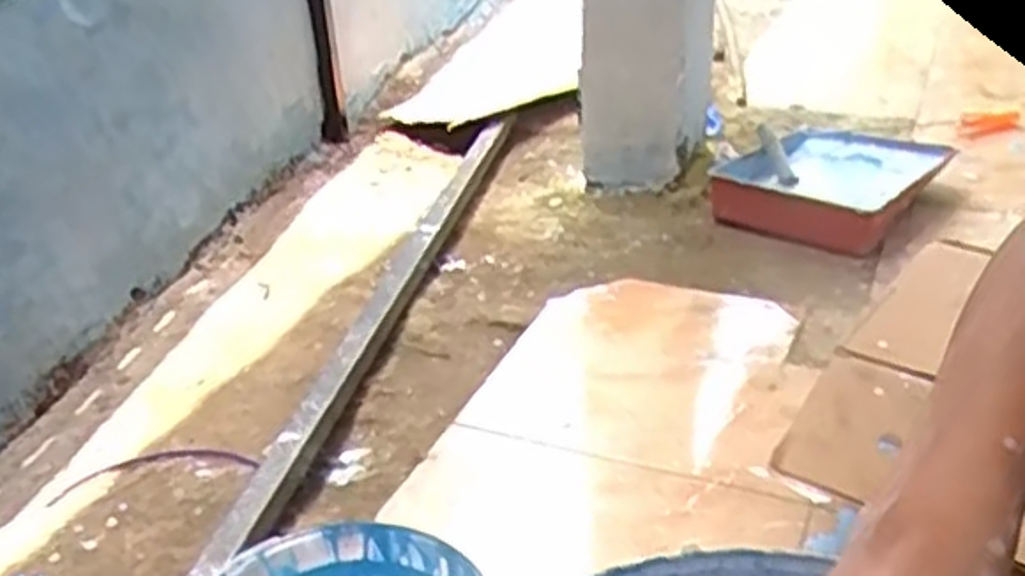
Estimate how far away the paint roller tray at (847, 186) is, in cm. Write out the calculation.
Edges: (712, 214), (955, 150)
Real span ~ 41.1 cm
Span in pixels = sqrt((955 - 712)**2 + (214 - 150)**2) = 251 px
Focal length ~ 1040 px
Depth = focal length * real span / span in pixels = 1040 * 41.1 / 251 = 170.3 cm
